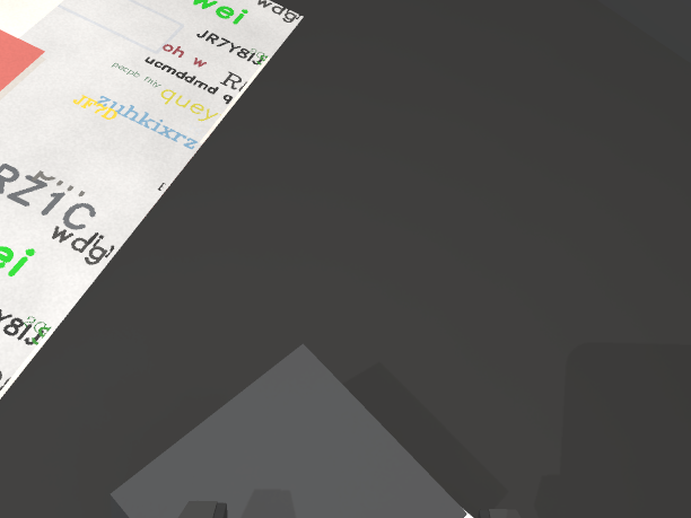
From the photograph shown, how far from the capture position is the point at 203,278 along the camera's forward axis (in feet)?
0.663

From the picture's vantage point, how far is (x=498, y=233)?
0.234 meters

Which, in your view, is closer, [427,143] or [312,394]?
[312,394]

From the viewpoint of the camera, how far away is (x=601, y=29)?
0.309 meters

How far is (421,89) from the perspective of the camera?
26.3 cm

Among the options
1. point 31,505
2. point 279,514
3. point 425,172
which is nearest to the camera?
point 279,514

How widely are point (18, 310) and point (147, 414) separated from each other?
0.041 metres

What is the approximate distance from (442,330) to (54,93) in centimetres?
13.2

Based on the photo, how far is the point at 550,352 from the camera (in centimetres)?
21.4

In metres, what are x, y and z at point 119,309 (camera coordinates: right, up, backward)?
(-0.056, -0.013, -0.192)

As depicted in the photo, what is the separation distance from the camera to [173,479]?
0.422ft

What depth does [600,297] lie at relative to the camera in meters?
0.229

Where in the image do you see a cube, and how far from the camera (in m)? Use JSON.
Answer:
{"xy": [290, 475], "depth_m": 0.133}

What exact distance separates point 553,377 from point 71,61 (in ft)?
0.560

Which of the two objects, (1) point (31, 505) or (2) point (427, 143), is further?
(2) point (427, 143)

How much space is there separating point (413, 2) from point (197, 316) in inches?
6.31

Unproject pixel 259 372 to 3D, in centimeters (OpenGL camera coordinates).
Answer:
(-2.1, -2.8, -19.1)

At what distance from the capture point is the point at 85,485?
0.167 meters
